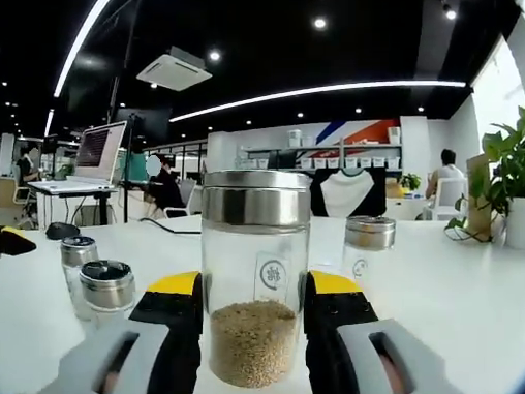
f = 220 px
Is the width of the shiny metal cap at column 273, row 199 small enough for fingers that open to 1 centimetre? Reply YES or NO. NO
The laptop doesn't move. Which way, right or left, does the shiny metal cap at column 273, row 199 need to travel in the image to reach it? left
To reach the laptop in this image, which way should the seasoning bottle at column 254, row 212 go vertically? up
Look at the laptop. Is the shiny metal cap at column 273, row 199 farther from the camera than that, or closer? closer
